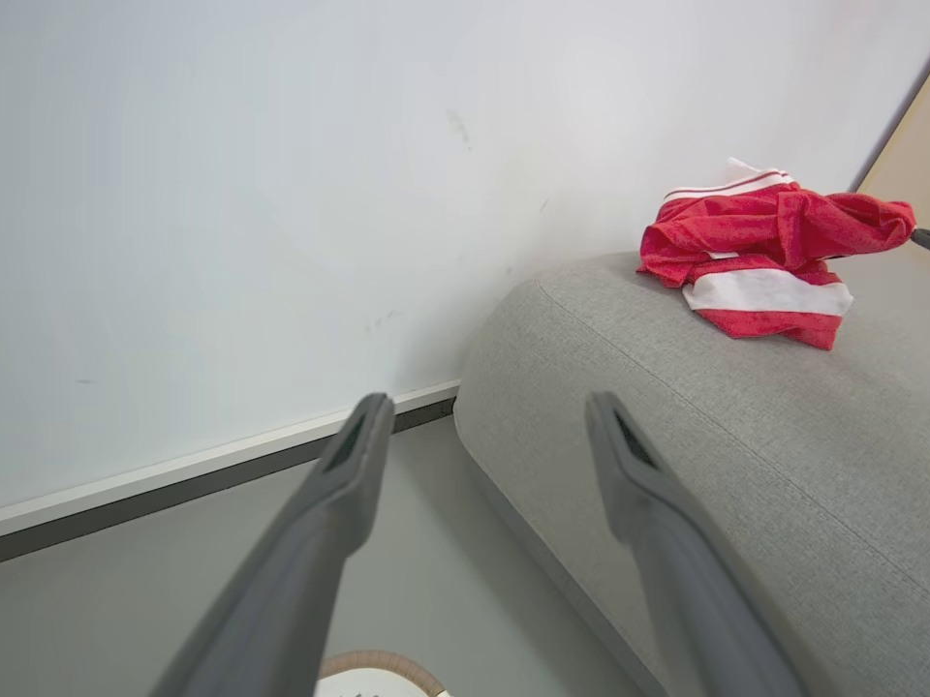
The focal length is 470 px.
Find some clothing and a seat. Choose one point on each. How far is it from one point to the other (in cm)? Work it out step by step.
Clothing: pixel (759, 253), depth ≈ 43.7 cm
Seat: pixel (728, 465), depth ≈ 35.3 cm
Offset in the image plane ≈ 19.6 cm
Depth offset = 43.7 - 35.3 = 8.4 cm
Straight-line distance = sqrt(offset in the image plane^2 + depth offset^2) = sqrt(19.6^2 + 8.4^2) = 21.3 cm
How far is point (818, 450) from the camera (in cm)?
34.2
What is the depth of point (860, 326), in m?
0.475
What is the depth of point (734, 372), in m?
0.394
